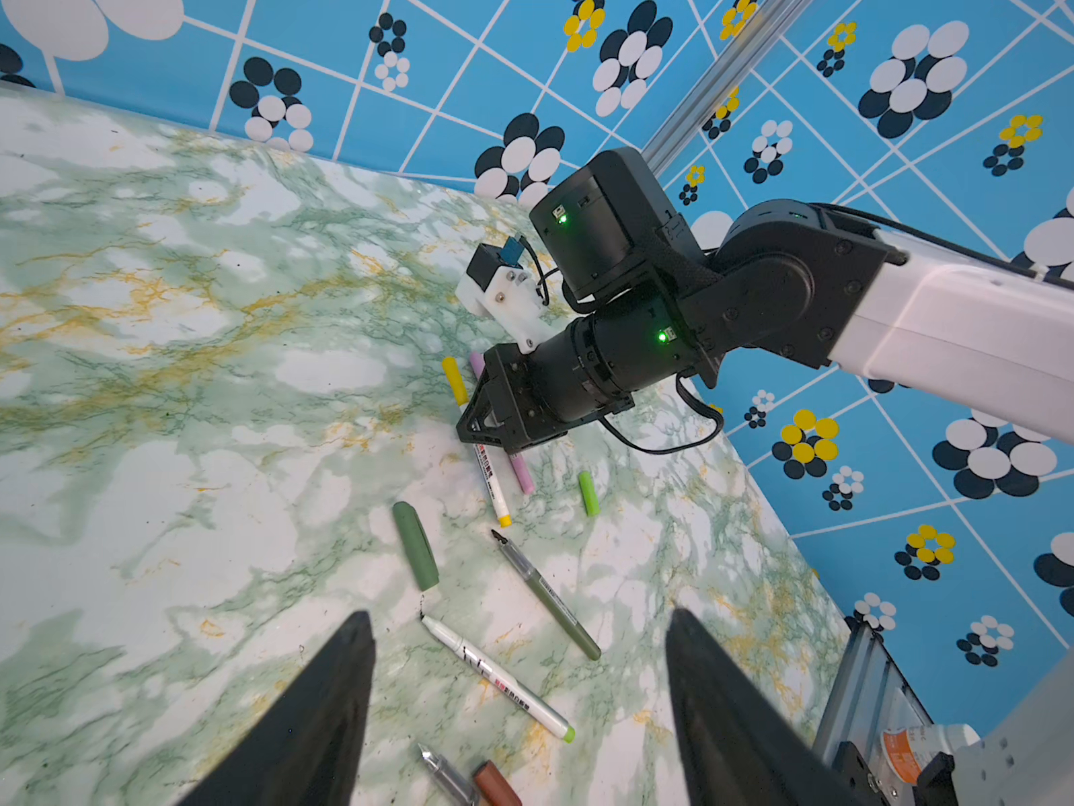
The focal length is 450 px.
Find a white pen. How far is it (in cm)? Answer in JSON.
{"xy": [447, 636], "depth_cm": 29.3}
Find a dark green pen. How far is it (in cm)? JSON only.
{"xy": [514, 555], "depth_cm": 35.6}
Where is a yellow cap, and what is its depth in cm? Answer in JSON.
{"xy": [447, 364], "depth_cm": 41.4}
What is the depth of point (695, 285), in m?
0.237
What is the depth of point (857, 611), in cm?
63.6
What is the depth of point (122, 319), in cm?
28.7
